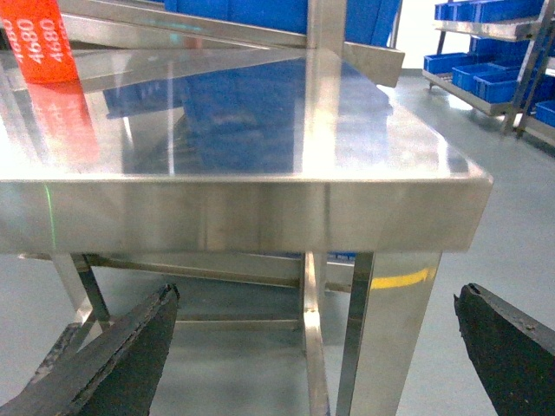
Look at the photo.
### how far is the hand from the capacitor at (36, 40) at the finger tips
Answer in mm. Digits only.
383

